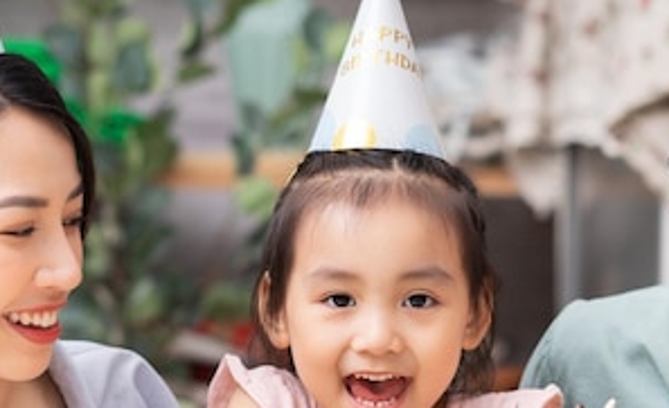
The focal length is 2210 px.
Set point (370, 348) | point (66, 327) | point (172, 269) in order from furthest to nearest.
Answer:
1. point (172, 269)
2. point (66, 327)
3. point (370, 348)

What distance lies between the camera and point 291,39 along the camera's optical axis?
4239 mm

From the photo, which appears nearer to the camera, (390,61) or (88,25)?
(390,61)

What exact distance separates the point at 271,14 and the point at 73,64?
396mm

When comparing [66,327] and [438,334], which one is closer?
[438,334]

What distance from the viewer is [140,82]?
4.11 metres

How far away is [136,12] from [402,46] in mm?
3009

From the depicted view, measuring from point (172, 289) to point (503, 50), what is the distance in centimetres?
80

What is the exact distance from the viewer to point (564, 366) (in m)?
2.21

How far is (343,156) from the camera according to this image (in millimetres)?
1988

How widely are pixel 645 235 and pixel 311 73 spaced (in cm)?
79

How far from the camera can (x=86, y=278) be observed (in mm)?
4139

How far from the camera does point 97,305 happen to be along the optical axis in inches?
164

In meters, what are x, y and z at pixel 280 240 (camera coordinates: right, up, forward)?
(-0.05, -0.03, 1.97)

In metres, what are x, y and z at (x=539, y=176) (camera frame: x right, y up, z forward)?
(0.39, 0.05, 4.17)

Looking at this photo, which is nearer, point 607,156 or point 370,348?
point 370,348

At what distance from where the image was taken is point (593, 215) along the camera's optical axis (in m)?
4.99

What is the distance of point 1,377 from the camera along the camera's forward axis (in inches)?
74.8

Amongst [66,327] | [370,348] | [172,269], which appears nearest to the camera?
[370,348]

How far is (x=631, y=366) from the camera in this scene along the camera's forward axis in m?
2.18

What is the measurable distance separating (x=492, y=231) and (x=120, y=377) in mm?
3067

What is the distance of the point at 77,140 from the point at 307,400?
0.31 m

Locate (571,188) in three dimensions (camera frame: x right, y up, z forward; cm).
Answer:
(44, 3, 407)
